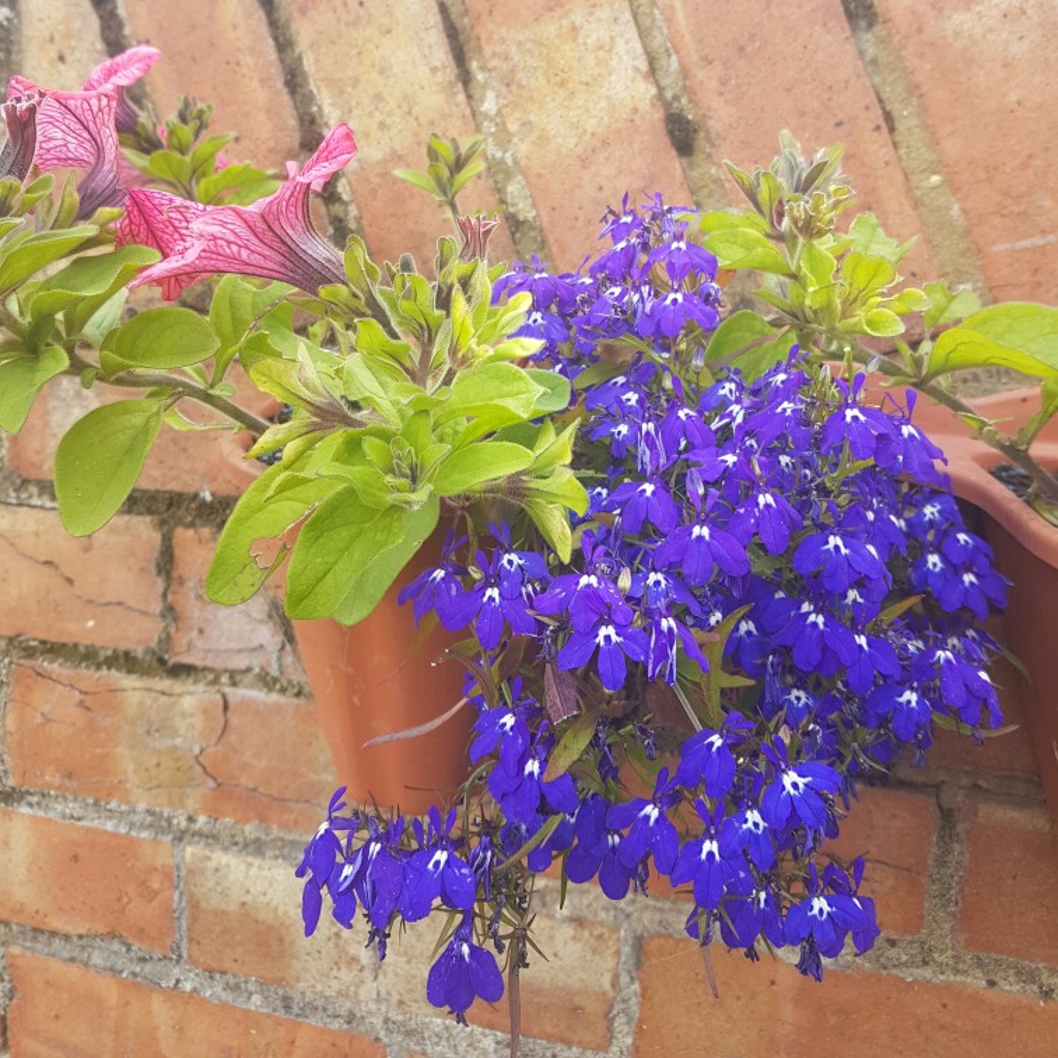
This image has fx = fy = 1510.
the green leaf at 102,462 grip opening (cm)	2.9
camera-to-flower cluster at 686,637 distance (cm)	50.7
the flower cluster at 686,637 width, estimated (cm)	20.3
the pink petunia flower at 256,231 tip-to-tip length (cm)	9.1
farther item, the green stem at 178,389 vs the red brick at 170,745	red brick
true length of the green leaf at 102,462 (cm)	5.3
